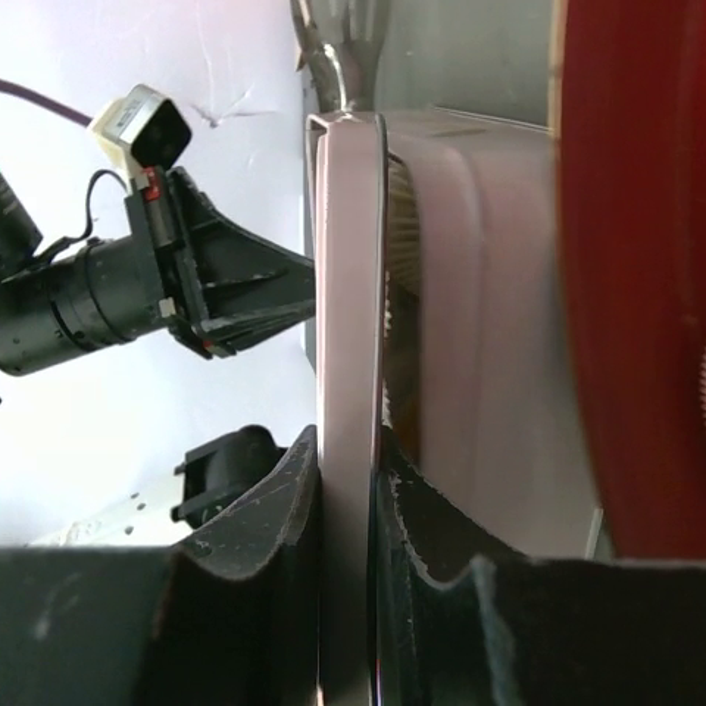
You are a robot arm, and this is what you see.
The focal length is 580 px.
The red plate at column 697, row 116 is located 10.3 cm from the end effector's fingertips.
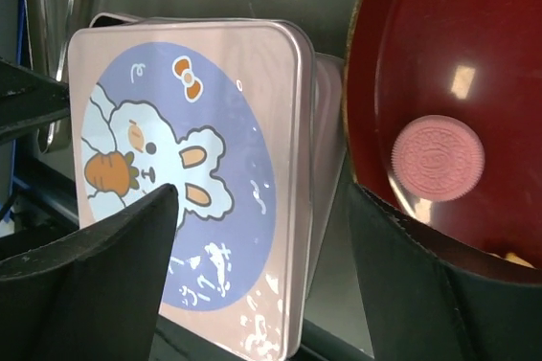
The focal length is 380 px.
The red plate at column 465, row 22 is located 13.2 cm from the end effector's fingertips.
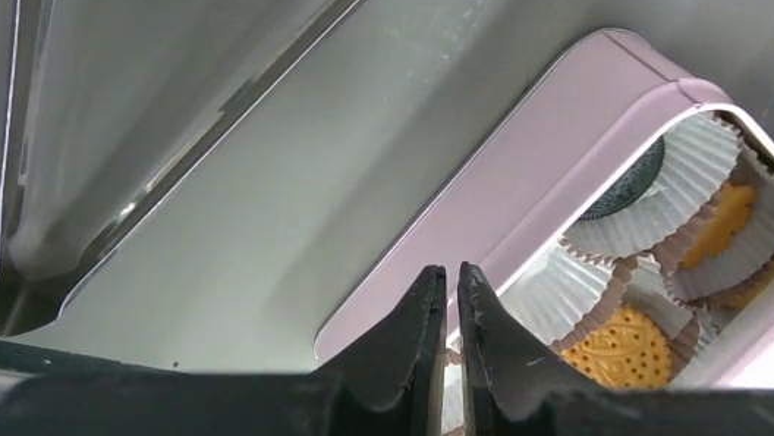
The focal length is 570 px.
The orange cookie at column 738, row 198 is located 13.1 cm from the end effector's fingertips.
